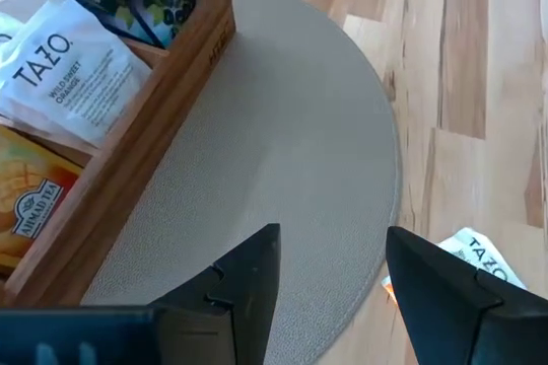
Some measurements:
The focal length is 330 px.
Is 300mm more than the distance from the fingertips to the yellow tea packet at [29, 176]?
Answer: yes
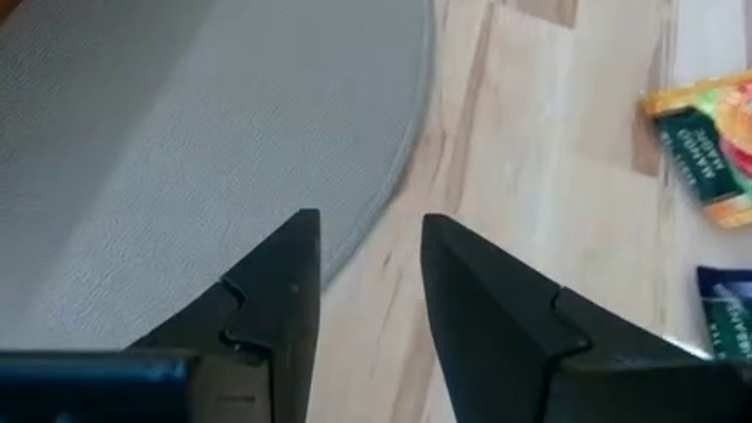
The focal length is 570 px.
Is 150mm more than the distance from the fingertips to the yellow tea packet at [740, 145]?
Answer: no
